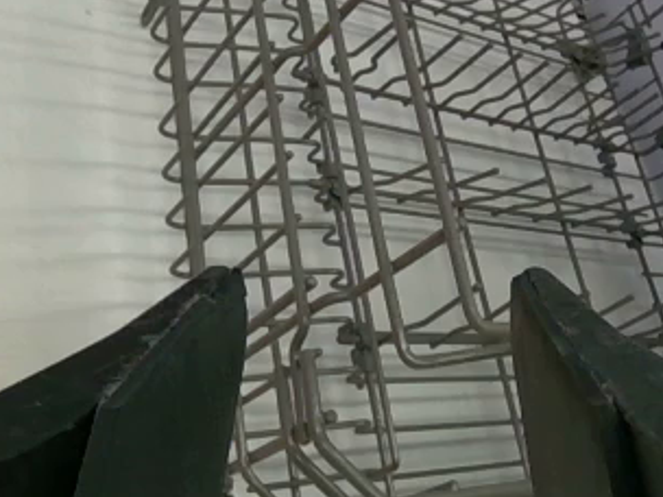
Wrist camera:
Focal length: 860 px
Between the spot at pixel 404,247 and the spot at pixel 42,347, the one that lies farther from the camera is the spot at pixel 404,247.
Of the spot at pixel 496,29 and the spot at pixel 334,402, the more distant from the viewpoint is the spot at pixel 496,29.
The distance from the camera to the spot at pixel 637,325 comes out to 67.0cm.
The range from the camera to the spot at pixel 493,5 is 75.6cm.
From the viewpoint of this photo, the spot at pixel 230,90 is 53.1cm away.
The segment joining the spot at pixel 496,29 and the spot at pixel 404,247 has a length of 25.6cm.
